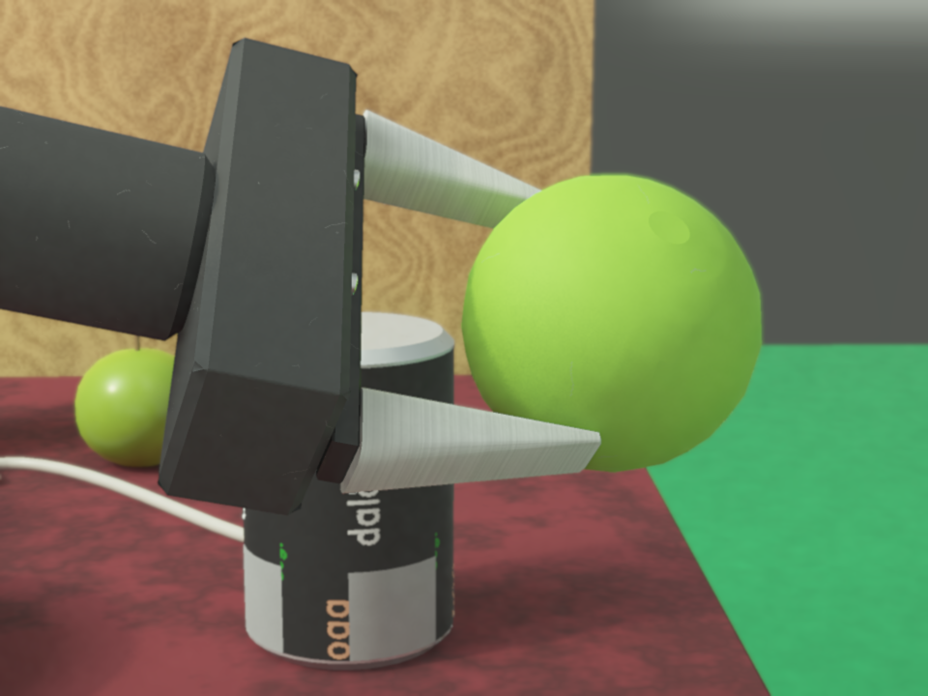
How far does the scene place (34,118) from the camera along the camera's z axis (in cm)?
31.4

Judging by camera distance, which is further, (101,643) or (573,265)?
(101,643)

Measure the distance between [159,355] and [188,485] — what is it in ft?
1.34

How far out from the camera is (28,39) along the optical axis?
0.99 metres

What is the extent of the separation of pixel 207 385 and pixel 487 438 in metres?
0.06

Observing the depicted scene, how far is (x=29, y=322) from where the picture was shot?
1.03m

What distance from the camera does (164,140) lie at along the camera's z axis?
1.01 m

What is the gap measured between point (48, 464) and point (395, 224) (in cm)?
39.0

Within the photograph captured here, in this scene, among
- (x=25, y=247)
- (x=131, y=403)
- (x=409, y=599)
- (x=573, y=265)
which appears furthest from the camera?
(x=131, y=403)

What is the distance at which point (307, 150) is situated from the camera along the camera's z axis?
1.097 feet

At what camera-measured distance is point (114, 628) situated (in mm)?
520

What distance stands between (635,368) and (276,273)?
0.268 ft

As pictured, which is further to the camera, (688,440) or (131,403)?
(131,403)

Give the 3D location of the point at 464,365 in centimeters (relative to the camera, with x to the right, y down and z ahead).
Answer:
(0.0, 1.3, 105.4)

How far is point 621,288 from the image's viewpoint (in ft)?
1.05

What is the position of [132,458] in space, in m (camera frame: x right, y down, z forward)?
(-0.159, 0.053, 0.697)

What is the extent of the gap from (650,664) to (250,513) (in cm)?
14.5

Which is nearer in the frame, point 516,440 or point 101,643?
point 516,440

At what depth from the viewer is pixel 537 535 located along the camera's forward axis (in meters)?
0.62

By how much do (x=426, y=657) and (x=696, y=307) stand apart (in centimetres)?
21.7

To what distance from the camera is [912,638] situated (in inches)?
104.74

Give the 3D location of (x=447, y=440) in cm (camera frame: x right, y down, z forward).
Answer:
(-0.4, 2.0, 31.0)

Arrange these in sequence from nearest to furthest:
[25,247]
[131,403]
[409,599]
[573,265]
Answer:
[25,247] < [573,265] < [409,599] < [131,403]
